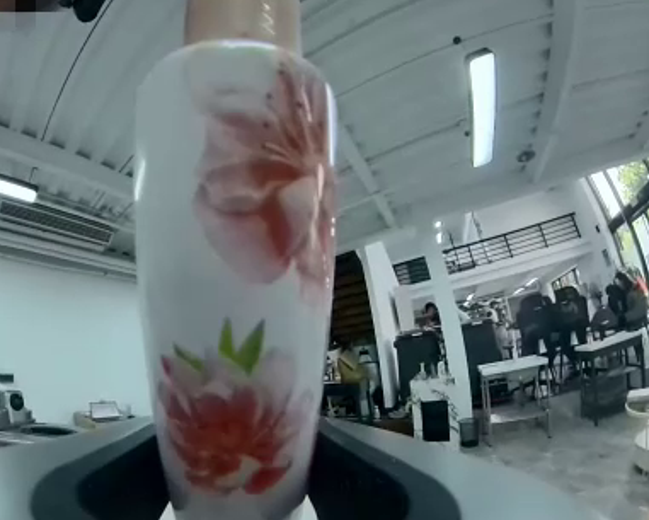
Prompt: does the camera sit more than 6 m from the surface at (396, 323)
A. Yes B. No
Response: B

